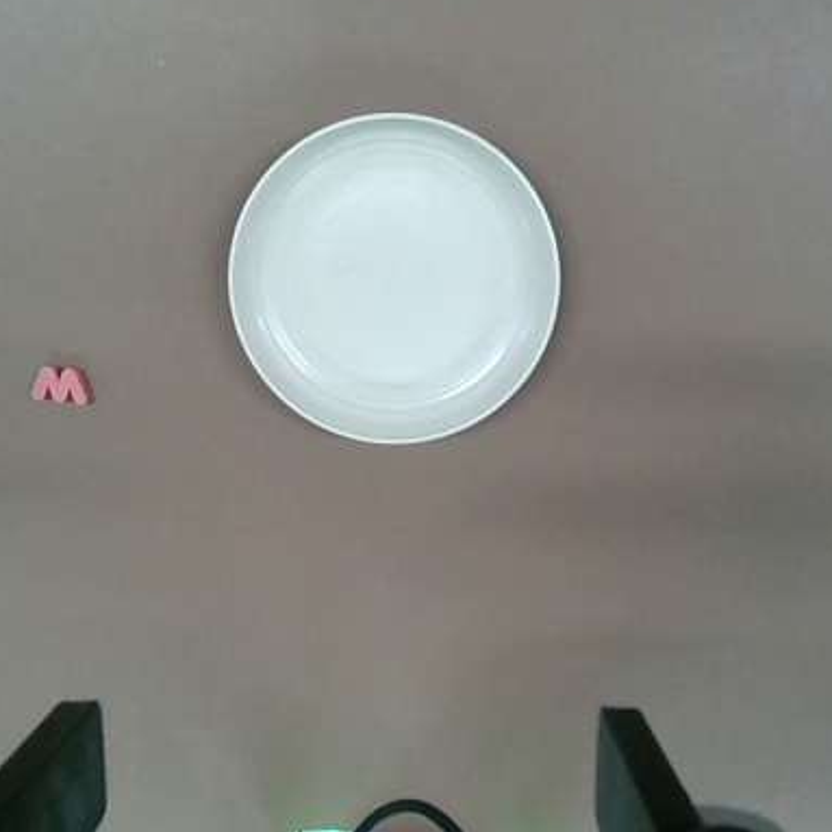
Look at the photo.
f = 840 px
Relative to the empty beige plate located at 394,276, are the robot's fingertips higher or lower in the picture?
Lower.
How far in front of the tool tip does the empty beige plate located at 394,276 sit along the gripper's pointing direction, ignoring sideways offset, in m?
0.373 m forward.
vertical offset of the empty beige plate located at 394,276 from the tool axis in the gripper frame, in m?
0.106 m up.
